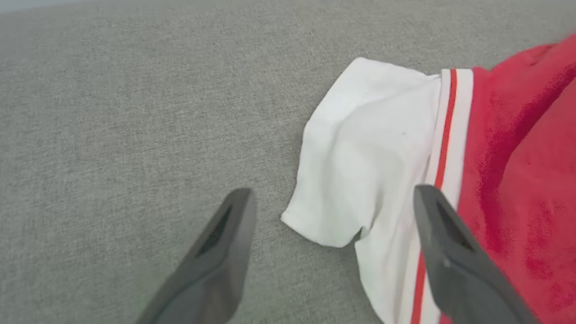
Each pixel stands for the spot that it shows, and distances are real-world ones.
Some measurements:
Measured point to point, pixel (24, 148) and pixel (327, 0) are 21.3 centimetres apart.
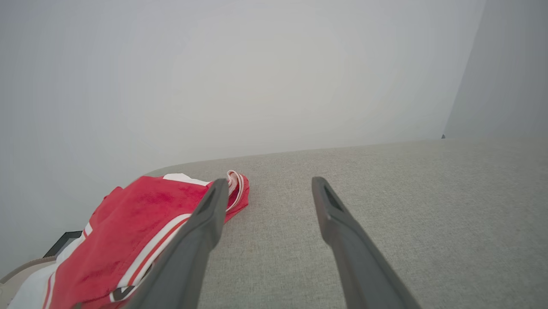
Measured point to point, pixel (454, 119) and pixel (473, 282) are 71.7 centimetres apart.
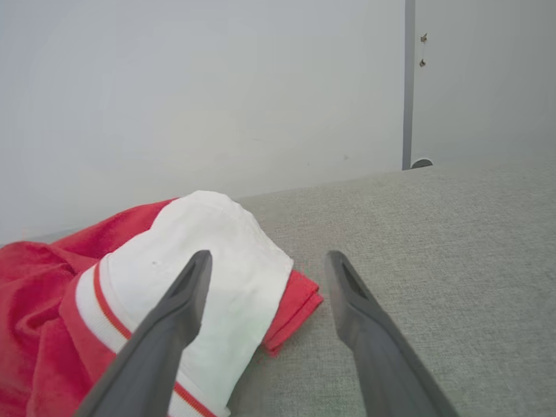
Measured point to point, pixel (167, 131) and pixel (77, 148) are 18.8 centimetres apart.
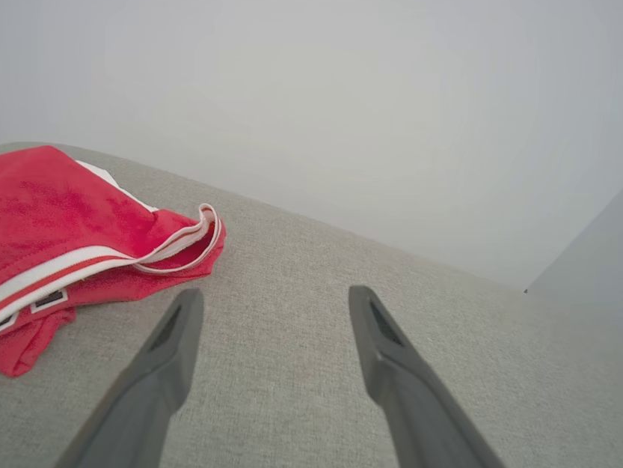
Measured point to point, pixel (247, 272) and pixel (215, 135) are 33.0 centimetres apart.
